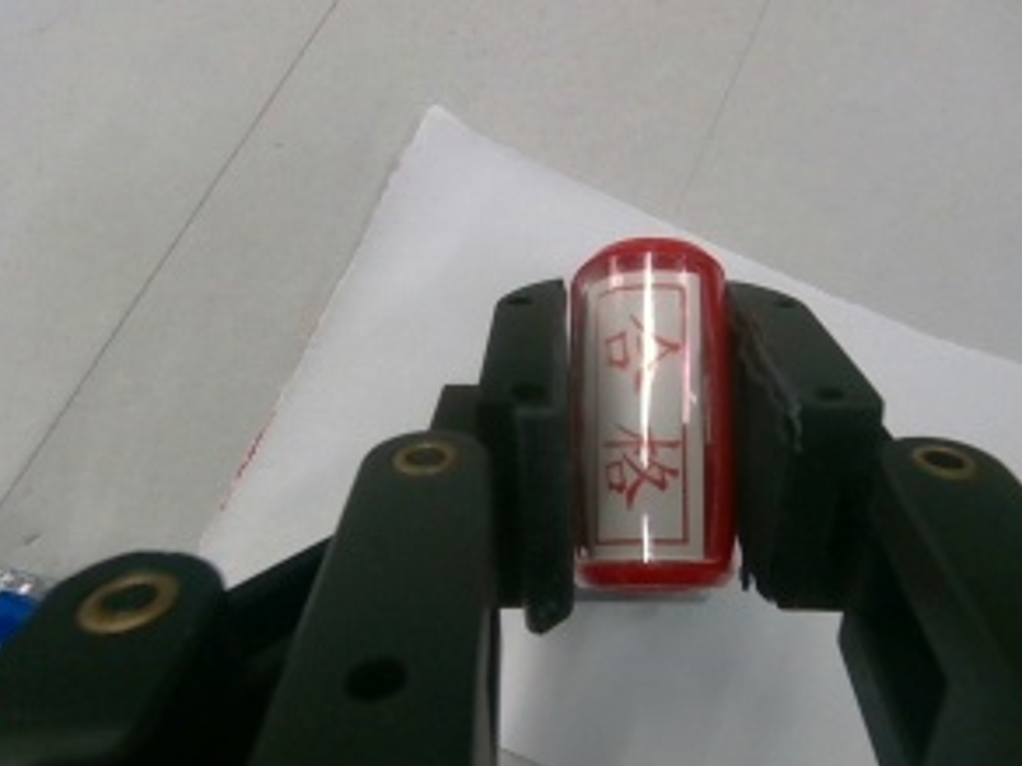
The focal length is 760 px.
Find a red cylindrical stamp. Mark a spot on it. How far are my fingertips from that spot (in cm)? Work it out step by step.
Where the fingertips would meet: at (625, 387), depth ≈ 10.8 cm
Red cylindrical stamp: at (649, 393), depth ≈ 10.2 cm
Ahead = object depth - fingertip depth = 10.2 - 10.8 = -0.6 cm
Right of the fingertips ≈ 0.3 cm
Down from the fingertips ≈ 0.1 cm
Distance = sqrt(ahead^2 + right^2 + down^2) = sqrt((-0.6)^2 + 0.3^2 + 0.1^2) = 0.7 cm
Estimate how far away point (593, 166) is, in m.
0.17
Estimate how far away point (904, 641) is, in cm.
7.5
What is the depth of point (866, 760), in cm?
13.4
